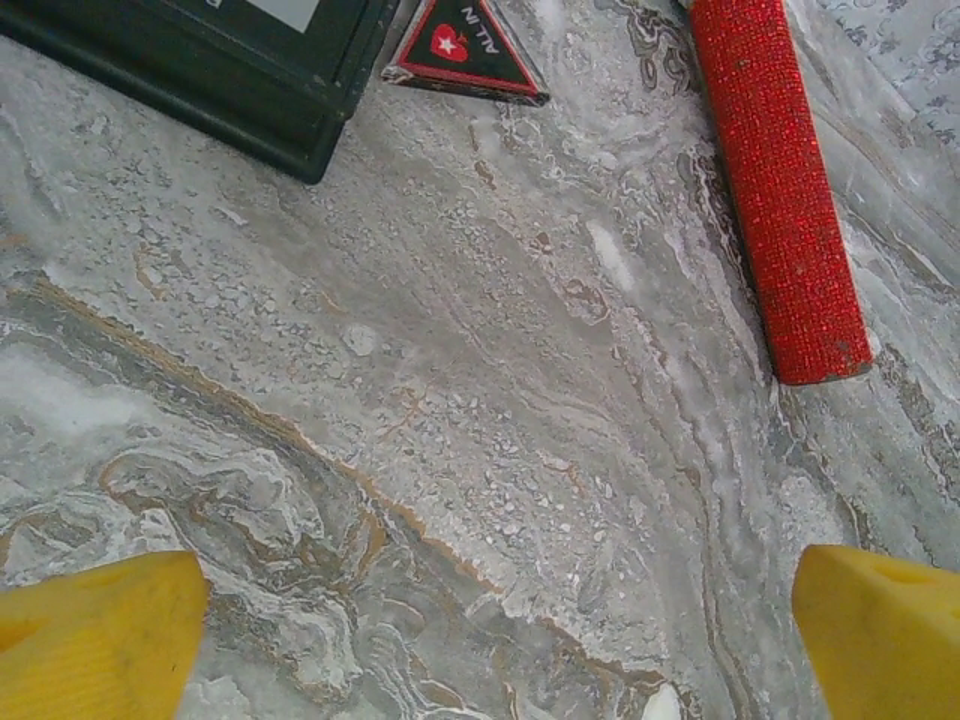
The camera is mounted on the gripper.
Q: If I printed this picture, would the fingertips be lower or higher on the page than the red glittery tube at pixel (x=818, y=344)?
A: lower
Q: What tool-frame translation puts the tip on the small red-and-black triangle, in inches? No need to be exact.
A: left by 1 / up by 3 / forward by 7
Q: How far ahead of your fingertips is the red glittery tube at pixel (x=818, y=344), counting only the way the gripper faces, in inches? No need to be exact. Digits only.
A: 7
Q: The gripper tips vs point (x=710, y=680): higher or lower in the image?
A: higher
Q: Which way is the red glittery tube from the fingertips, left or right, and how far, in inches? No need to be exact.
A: right by 6
